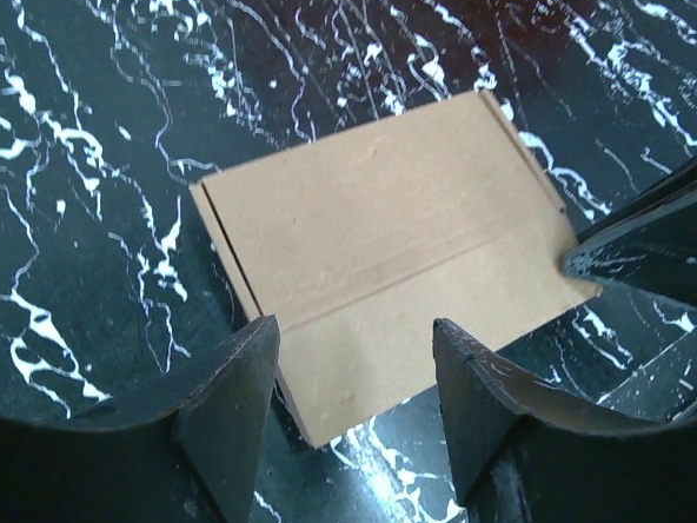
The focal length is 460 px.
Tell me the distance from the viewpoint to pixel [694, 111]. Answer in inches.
14.9 inches
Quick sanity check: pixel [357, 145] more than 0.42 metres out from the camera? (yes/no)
No
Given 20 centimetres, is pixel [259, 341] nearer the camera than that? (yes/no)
Yes
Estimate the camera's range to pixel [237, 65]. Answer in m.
0.321 metres
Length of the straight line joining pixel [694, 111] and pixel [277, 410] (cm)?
41.0 centimetres
